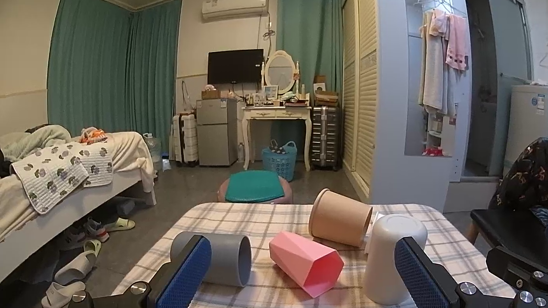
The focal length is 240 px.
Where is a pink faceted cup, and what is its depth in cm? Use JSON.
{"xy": [307, 263], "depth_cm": 27.0}
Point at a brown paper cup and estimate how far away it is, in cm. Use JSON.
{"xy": [339, 224], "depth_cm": 37.5}
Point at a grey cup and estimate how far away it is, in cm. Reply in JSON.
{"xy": [224, 260], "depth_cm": 27.0}
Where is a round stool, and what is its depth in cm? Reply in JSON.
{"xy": [255, 185], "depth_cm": 82.0}
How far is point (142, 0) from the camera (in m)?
2.313
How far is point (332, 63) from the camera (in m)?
2.761
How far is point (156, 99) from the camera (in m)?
2.989
